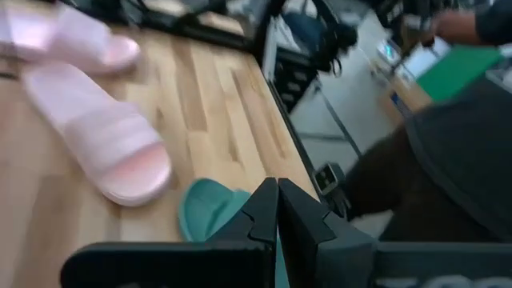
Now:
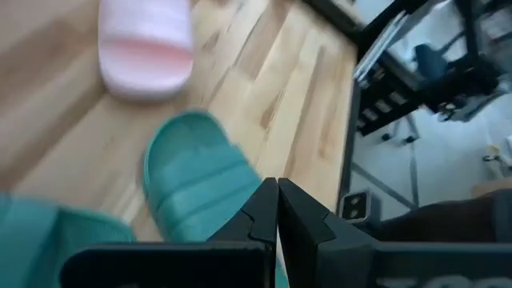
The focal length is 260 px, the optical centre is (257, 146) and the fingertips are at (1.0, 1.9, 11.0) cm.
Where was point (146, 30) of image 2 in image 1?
[126, 147]
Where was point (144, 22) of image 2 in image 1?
[120, 141]
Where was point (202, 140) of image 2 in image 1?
[210, 200]
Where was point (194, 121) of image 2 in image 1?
[198, 190]
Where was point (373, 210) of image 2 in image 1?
[336, 173]
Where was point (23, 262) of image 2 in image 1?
out of view
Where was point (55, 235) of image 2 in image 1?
out of view
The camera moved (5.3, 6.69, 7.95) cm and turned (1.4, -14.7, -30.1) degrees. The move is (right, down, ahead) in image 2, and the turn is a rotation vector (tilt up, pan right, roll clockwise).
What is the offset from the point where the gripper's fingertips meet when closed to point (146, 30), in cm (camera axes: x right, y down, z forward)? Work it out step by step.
In image 1: (126, 147)
Lens distortion: small
With the camera's turn undone = (126, 147) rotated by (-1.4, 14.7, 30.1) degrees = (213, 109)
Shift in y = 109 - 30 = 79 px
Pixels from centre = 109 - 146 = -37 px
Depth = (focal length × move down - pixels from centre × move ahead) / shift = (260 × 6.69 - (-37) × 7.95) / 79 = (1739.4 - (-294.15)) / 79 = 2033.55 / 79 = 25.7 cm
Right of the camera ≈ -11.1 cm
Down from the camera ≈ -11.6 cm
From the fingertips = (right, down, depth) - fingertips = (-11.1, -11.6, 25.7) - (1.0, 1.9, 11.0) = (-12.1, -13.5, 14.7) cm
Between the fingers? no
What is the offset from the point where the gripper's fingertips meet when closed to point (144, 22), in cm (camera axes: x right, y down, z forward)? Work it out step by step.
In image 1: (120, 141)
Lens distortion: small
With the camera's turn undone = (120, 141) rotated by (-1.4, 14.7, 30.1) degrees = (211, 102)
Shift in y = 102 - 22 = 80 px
Pixels from centre = 102 - 146 = -44 px
Depth = (focal length × move down - pixels from centre × move ahead) / shift = (260 × 6.69 - (-44) × 7.95) / 80 = (1739.4 - (-349.8)) / 80 = 2089.2 / 80 = 26.1 cm
Right of the camera ≈ -11.5 cm
Down from the camera ≈ -12.6 cm
From the fingertips = (right, down, depth) - fingertips = (-11.5, -12.6, 26.1) - (1.0, 1.9, 11.0) = (-12.5, -14.5, 15.1) cm
Between the fingers? no
